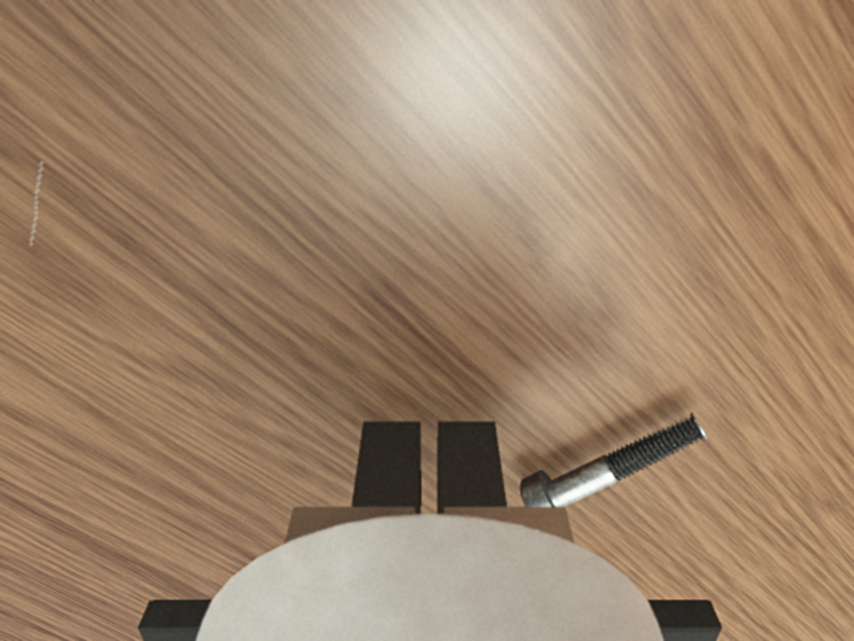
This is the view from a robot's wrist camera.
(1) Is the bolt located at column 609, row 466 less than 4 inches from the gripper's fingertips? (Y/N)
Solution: Y.
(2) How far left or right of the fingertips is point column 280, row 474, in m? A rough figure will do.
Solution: Left by 0.04 metres.
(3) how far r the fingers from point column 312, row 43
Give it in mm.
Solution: 97 millimetres.
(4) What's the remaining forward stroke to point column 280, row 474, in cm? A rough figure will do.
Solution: 1 centimetre.
